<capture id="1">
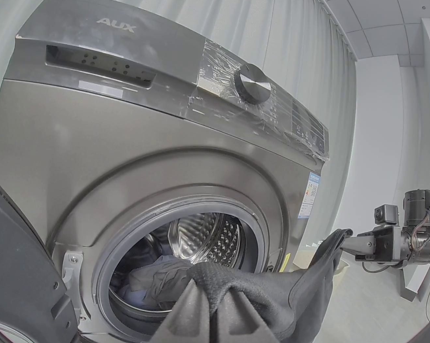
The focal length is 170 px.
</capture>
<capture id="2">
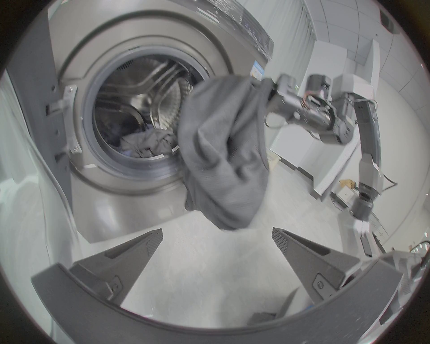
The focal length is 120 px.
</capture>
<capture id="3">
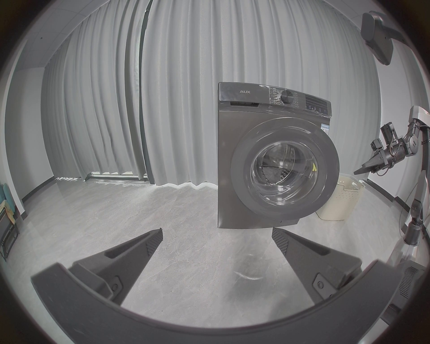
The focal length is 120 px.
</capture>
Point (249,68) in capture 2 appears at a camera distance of 266 millimeters.
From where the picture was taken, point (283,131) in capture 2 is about 2062 millimeters away.
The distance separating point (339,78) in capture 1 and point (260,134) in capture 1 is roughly 2193 millimeters.
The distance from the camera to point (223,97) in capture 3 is 419 millimeters.
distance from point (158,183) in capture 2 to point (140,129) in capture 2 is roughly 296 millimeters
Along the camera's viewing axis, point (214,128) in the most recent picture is 991 millimeters out.
